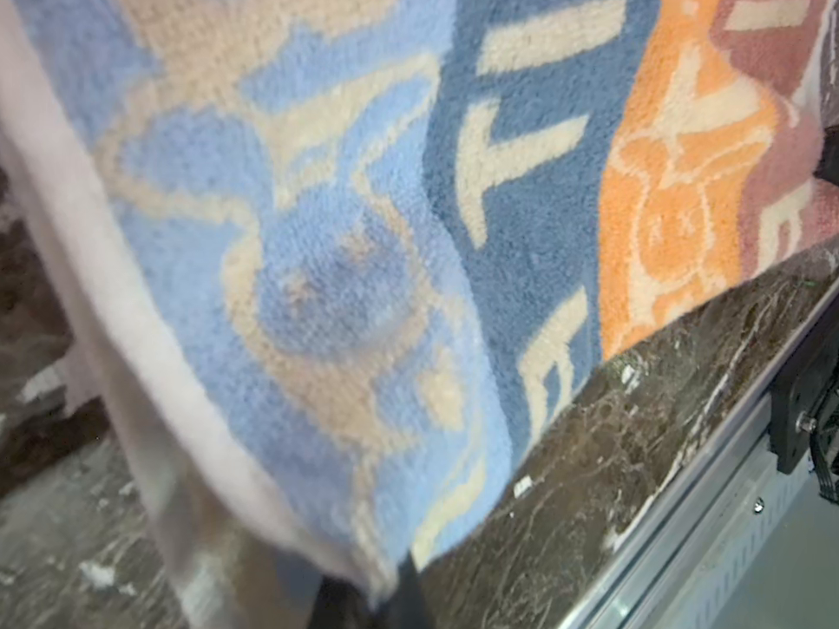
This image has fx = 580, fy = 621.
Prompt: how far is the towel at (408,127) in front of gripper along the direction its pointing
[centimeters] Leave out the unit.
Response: 4.7

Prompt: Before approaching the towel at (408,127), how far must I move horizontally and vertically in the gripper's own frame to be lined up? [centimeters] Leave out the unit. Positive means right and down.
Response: 1.0, -5.4

